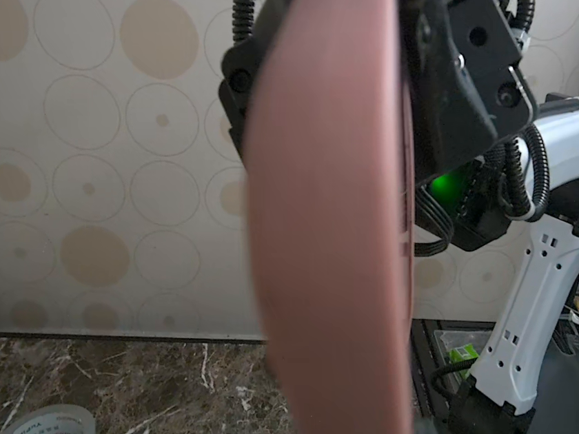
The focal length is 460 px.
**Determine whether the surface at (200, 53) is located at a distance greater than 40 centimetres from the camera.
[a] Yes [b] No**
a

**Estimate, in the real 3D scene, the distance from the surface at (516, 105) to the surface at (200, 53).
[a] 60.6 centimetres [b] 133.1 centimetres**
a

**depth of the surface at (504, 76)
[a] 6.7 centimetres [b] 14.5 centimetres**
b

